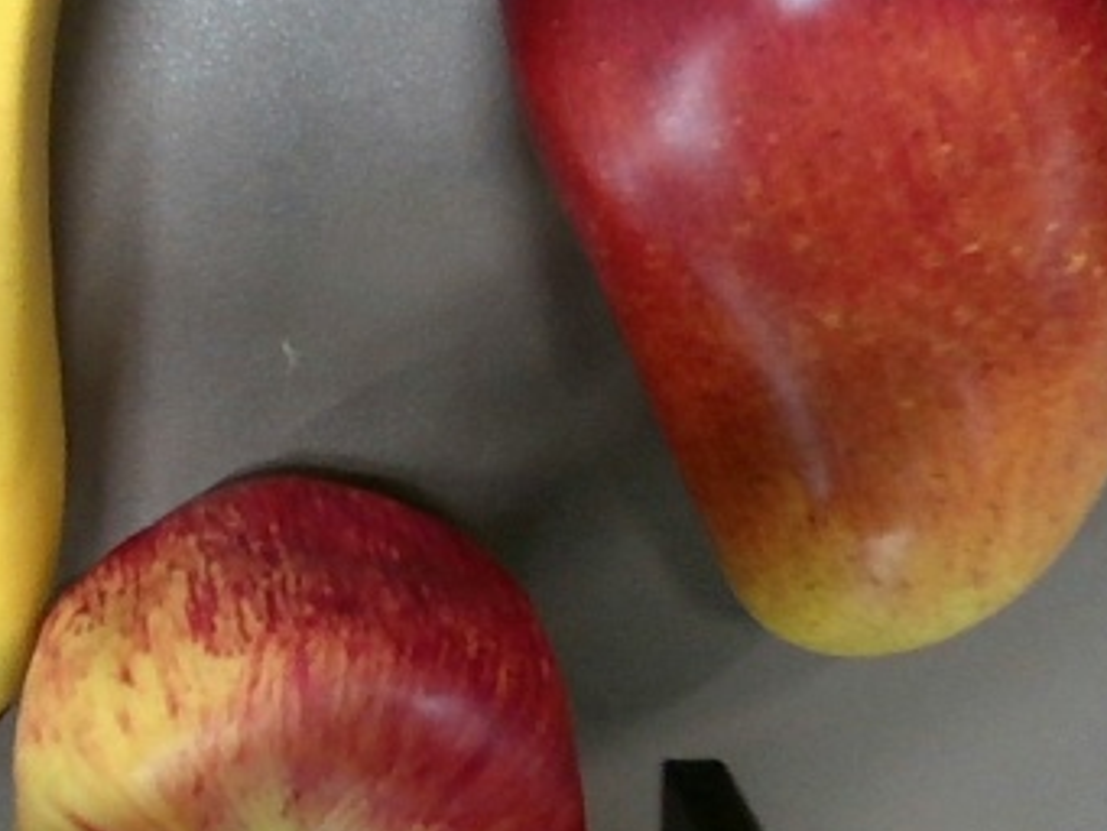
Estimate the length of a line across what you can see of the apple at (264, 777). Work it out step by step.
True size: about 6.1 cm
Edges: (14, 777), (579, 777)
Apparent size = 579 - 14 = 565 px
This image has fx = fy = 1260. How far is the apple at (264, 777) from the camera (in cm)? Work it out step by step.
Depth = focal length * true size / apparent size = 1260 * 6.1 / 565 = 13.6 cm
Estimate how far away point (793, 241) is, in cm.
12.5
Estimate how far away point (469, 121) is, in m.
0.170
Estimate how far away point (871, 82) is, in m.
0.118
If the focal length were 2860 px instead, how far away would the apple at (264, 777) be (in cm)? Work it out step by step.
Depth = focal length * true size / apparent size = 2860 * 6.1 / 565 = 30.9 cm
